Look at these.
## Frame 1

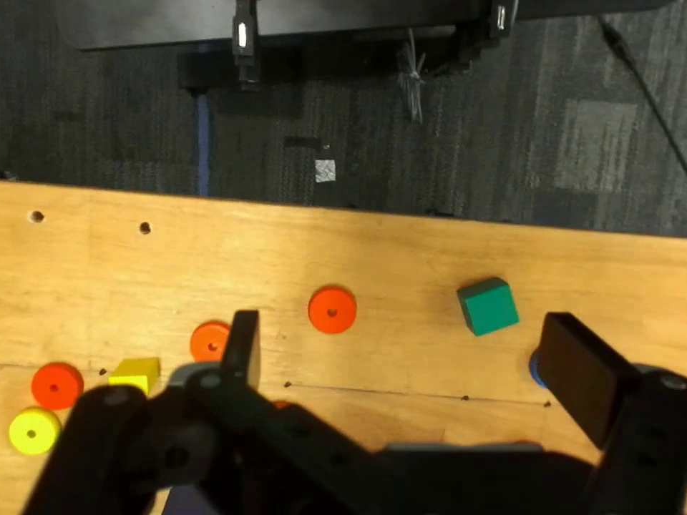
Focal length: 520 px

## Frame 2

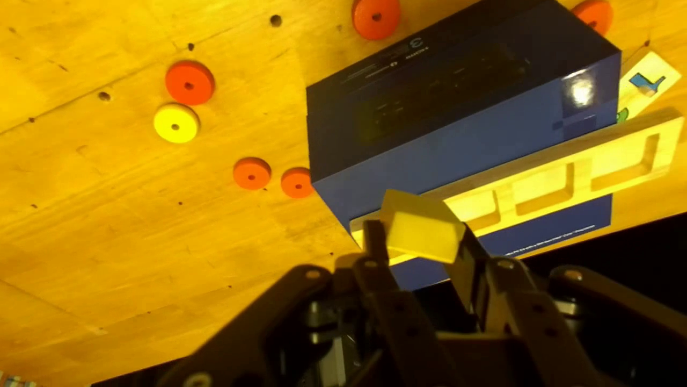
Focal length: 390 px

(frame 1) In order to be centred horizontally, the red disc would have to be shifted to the right.
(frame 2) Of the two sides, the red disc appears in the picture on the left.
